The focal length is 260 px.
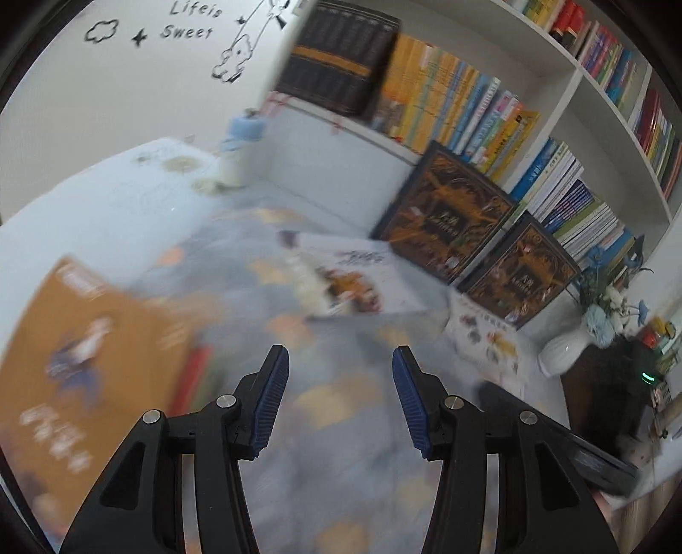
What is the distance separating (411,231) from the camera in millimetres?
488

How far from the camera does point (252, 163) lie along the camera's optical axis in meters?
0.436

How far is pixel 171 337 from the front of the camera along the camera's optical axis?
163 mm

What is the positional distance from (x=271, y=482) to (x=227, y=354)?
12.7 centimetres

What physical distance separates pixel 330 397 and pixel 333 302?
5.12 inches

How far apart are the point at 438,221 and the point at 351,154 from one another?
0.678 ft

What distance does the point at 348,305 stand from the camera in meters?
0.348

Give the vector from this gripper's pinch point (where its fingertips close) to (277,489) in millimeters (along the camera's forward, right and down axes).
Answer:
(33, -50, 136)

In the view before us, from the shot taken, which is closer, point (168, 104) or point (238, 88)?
point (168, 104)

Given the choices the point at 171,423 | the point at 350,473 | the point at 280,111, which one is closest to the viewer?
the point at 171,423

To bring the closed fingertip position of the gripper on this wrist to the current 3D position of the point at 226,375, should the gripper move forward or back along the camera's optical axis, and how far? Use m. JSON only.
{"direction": "forward", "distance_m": 0.085}

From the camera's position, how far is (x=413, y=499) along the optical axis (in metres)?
0.193

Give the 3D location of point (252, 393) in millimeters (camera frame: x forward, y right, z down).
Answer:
(82, -30, 38)

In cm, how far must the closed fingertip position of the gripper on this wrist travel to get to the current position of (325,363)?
15.1

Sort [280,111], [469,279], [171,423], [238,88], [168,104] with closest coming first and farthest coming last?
1. [171,423]
2. [280,111]
3. [469,279]
4. [168,104]
5. [238,88]

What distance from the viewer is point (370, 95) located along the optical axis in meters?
0.410

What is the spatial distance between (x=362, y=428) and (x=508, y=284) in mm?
443

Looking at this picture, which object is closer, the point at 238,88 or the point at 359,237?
the point at 359,237

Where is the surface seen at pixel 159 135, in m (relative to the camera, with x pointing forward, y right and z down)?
(1.202, -1.169, -0.973)

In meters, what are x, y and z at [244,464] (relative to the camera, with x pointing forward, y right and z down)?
(0.168, -0.077, 0.148)

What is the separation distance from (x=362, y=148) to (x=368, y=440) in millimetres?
457

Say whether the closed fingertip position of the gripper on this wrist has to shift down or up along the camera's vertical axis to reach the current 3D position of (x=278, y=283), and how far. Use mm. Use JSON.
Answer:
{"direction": "up", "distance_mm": 36}

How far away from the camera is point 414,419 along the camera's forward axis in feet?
0.254

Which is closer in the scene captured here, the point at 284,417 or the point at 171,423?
the point at 171,423

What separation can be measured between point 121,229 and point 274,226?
0.804 feet

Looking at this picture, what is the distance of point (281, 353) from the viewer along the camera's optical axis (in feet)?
0.366

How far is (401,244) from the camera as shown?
0.511 metres
